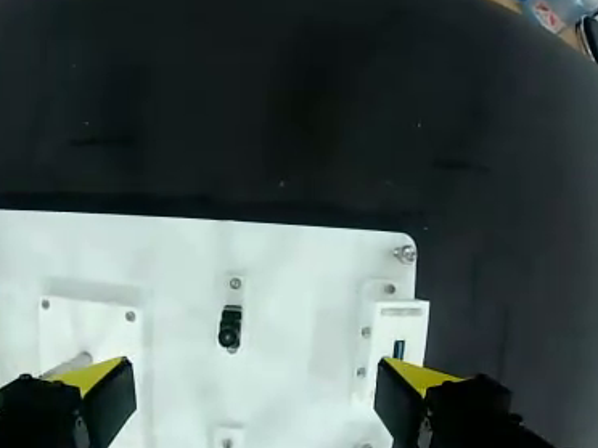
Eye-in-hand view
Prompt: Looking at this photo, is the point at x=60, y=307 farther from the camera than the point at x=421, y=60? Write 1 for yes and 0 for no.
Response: 0

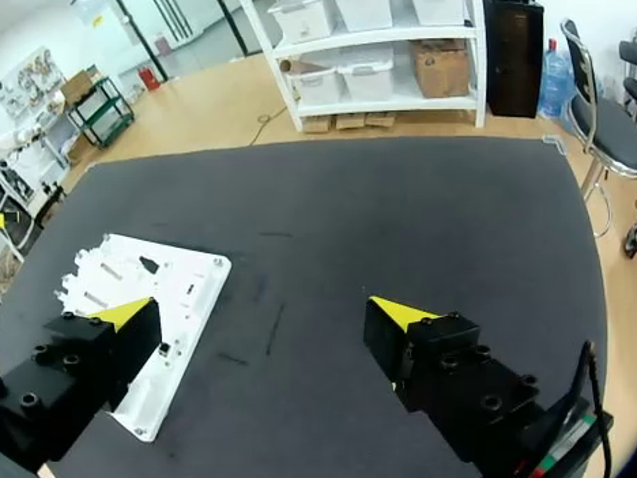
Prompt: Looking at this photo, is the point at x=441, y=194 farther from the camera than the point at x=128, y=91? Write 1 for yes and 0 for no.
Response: 0

